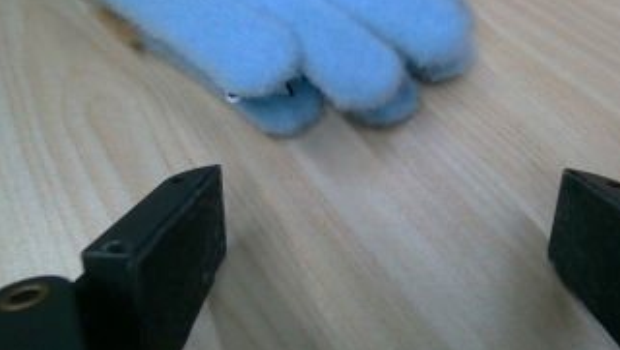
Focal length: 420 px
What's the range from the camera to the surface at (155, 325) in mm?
64 mm
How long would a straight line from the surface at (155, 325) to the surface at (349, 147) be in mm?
68 mm
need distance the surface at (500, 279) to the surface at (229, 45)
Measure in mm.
86 mm
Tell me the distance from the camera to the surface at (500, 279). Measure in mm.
97 mm
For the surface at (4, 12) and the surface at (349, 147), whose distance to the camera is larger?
the surface at (4, 12)
